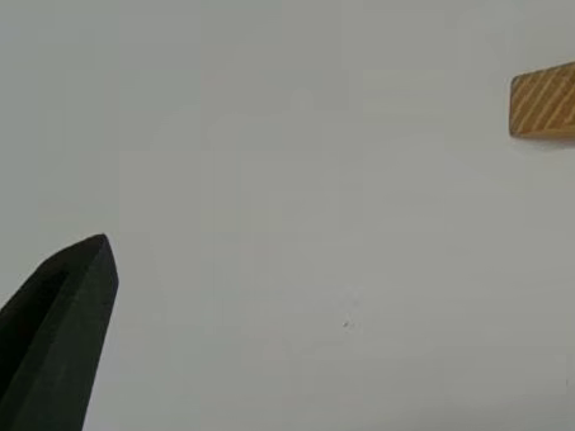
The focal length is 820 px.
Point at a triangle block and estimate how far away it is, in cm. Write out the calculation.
Pixel: (570, 102)
Opposite edges: (570, 62), (570, 142)
Size in pixels = 142 - 62 = 80 px
True size ≈ 3.1 cm
Distance = focal length · true size / size in pixels = 820 · 3.1 / 80 = 31.8 cm
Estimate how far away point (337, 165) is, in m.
0.340
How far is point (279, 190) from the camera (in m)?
0.341
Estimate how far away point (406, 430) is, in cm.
32.9
